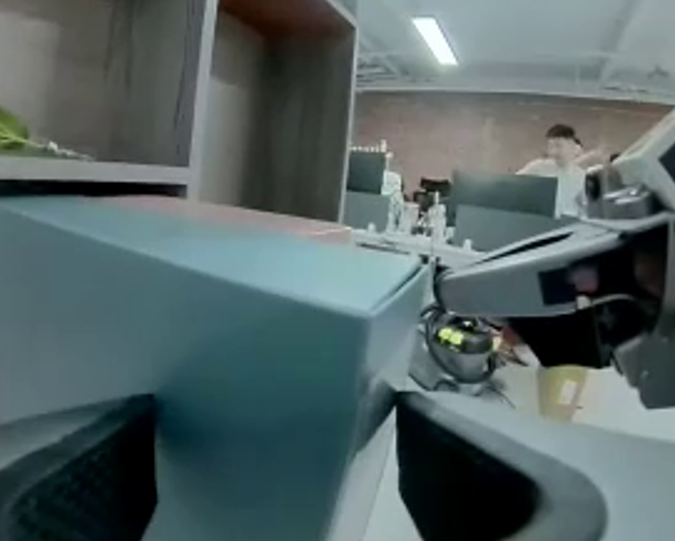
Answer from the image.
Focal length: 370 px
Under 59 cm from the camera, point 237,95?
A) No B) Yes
B) Yes
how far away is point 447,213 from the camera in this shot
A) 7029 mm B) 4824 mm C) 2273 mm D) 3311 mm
C) 2273 mm
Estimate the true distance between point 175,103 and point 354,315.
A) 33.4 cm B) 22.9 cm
B) 22.9 cm
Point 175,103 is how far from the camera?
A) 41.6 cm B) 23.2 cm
B) 23.2 cm
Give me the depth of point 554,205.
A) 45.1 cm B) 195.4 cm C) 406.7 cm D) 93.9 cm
B) 195.4 cm
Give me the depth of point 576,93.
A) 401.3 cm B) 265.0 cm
A) 401.3 cm
